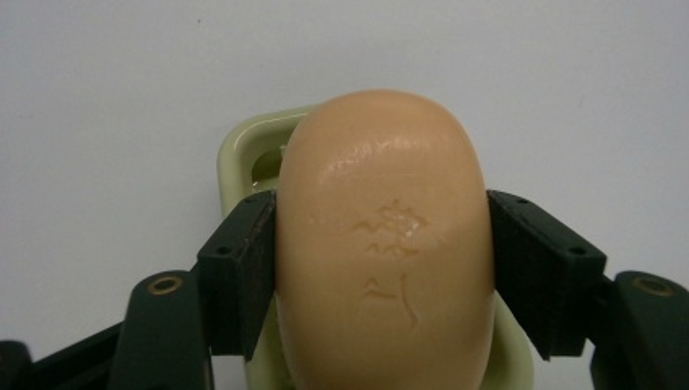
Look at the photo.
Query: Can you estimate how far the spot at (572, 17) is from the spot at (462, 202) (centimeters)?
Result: That's roughly 19.7 cm.
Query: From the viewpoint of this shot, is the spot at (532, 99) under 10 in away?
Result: yes
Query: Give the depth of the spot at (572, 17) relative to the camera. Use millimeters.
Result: Looks like 208 mm.
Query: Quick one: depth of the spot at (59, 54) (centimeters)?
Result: About 18.3 cm.
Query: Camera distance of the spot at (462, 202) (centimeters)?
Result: The depth is 8.2 cm.
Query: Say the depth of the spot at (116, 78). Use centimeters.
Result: Approximately 17.9 cm.
